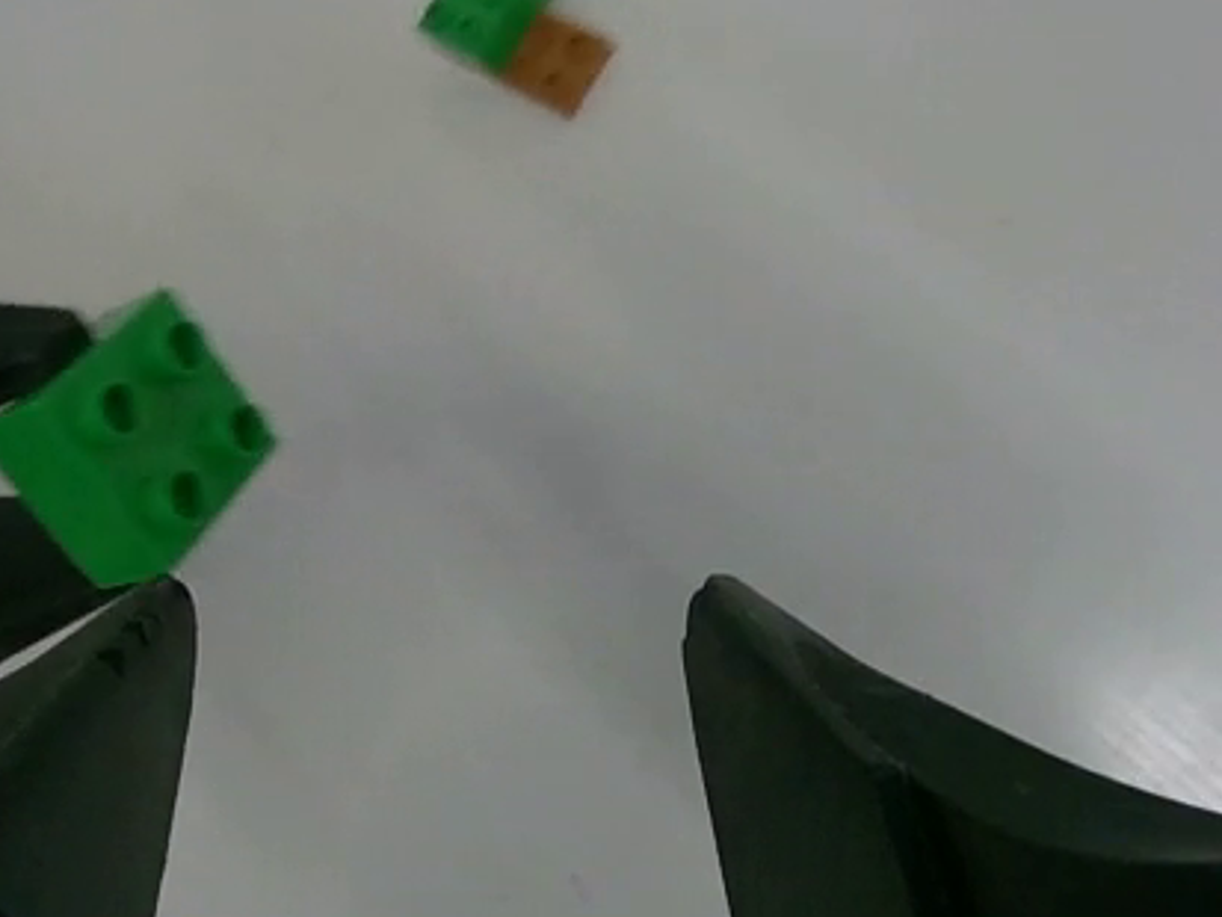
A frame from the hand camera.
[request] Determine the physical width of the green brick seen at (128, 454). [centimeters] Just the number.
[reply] 3.8
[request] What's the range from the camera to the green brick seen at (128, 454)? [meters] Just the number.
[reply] 0.171
